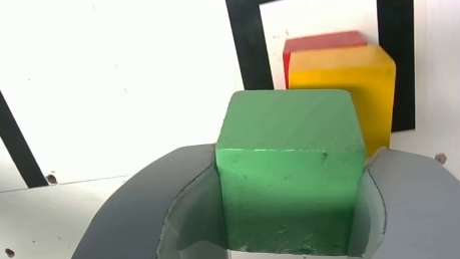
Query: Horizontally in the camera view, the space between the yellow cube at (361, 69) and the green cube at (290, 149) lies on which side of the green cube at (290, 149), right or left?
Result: right
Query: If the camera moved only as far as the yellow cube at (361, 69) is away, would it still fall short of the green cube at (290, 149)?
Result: no
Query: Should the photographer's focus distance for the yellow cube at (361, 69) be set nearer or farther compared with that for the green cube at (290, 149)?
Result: farther
